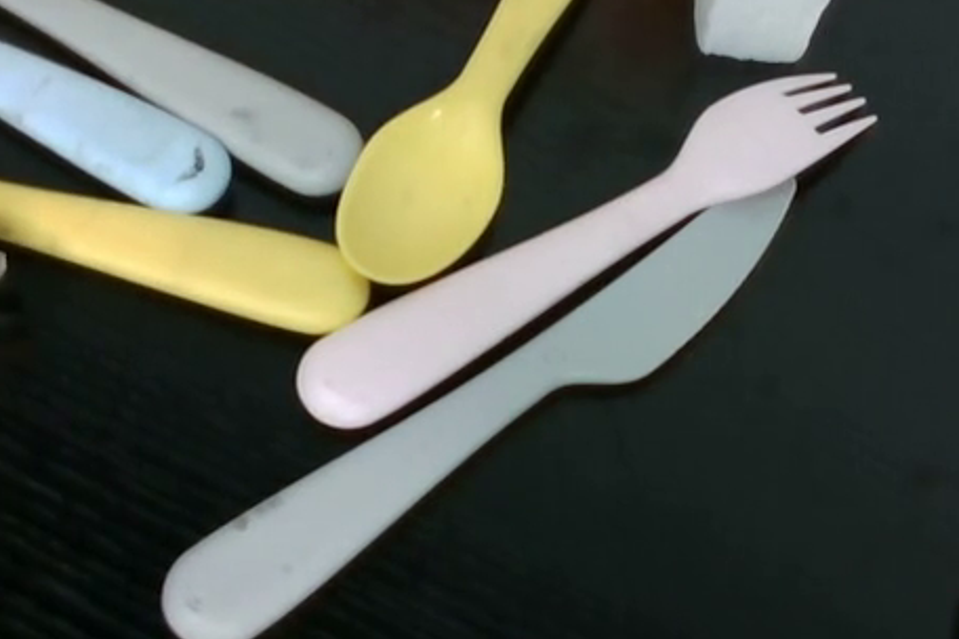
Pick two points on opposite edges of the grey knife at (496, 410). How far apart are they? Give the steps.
Physical span: about 16.5 cm
Opposite edges: (171, 628), (786, 216)
Span in the image = sqrt((786 - 171)^2 + (628 - 216)^2) = 740 px
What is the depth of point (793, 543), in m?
0.272
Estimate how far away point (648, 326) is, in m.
0.287
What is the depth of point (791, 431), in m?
0.284
